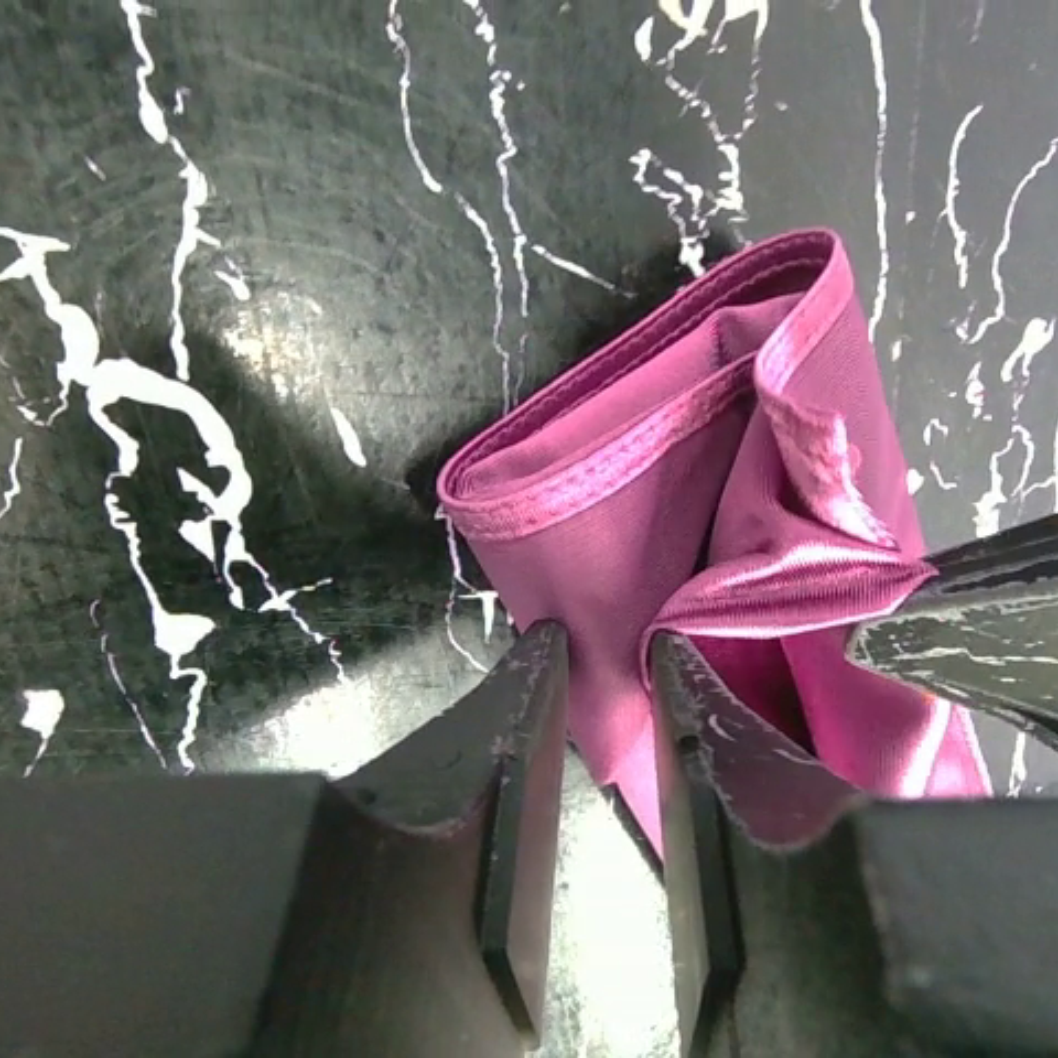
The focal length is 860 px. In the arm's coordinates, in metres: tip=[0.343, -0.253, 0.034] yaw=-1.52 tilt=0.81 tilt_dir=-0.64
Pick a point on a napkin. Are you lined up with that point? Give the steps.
Napkin: at (666, 463)
Where the gripper would land if lowered vertically: (610, 646)
Offset right in the image ≈ 0.008 m
Offset up in the image ≈ 0.033 m
Image right, in the arm's axes = (cos(yaw), sin(yaw)) = (cos(-1.52), sin(-1.52)) = (0.051, -0.999)
Image up, in the arm's axes = (-sin(yaw), cos(yaw)) = (0.999, 0.051)
Move = offset right · image right + offset up · image up = 0.008 · (0.051, -0.999) + 0.033 · (0.999, 0.051) = (0.033, -0.006) m
Goal = tip + move = (0.343, -0.253) + (0.033, -0.006) = (0.376, -0.259) m
Distance to move = √(0.033² + (-0.006)²) = 0.034 m
Lined up (within 0.02 m)? 0.034 ≥ 0.02, so no
